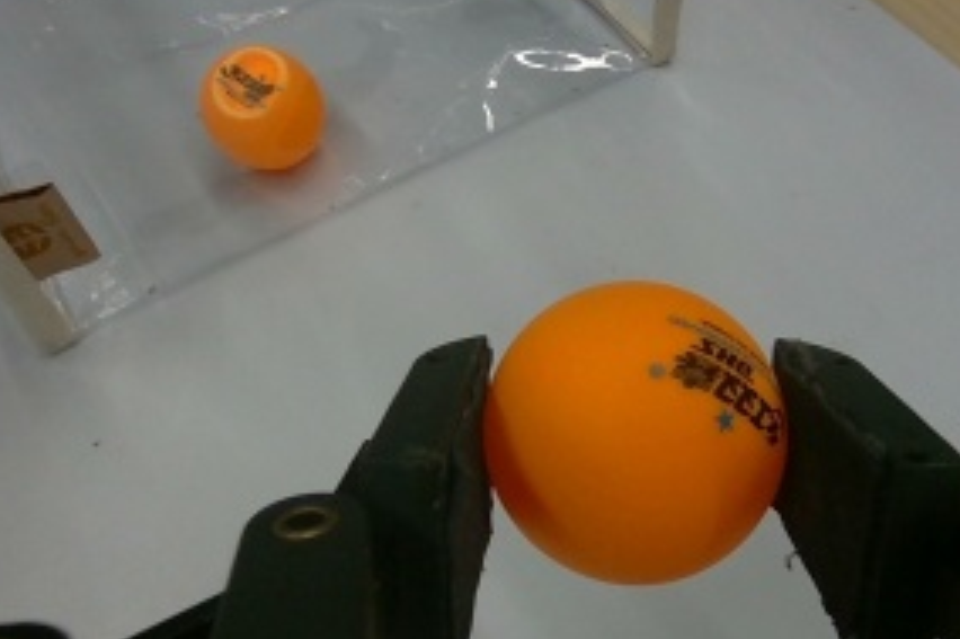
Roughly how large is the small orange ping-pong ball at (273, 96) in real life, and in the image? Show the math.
Real span ≈ 3.7 cm
Edges: (223, 148), (301, 69)
Apparent span = √((301 - 223)² + (148 - 69)²) = 111 px
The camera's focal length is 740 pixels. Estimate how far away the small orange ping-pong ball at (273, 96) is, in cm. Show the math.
Distance from the camera = focal length × real span / apparent span = 740 × 3.7 / 111 = 24.7 cm
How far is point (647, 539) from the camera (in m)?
0.074
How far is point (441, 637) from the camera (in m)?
0.073
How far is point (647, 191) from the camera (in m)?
0.269
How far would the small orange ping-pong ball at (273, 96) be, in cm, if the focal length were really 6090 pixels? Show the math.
Distance from the camera = focal length × real span / apparent span = 6090 × 3.7 / 111 = 203.0 cm
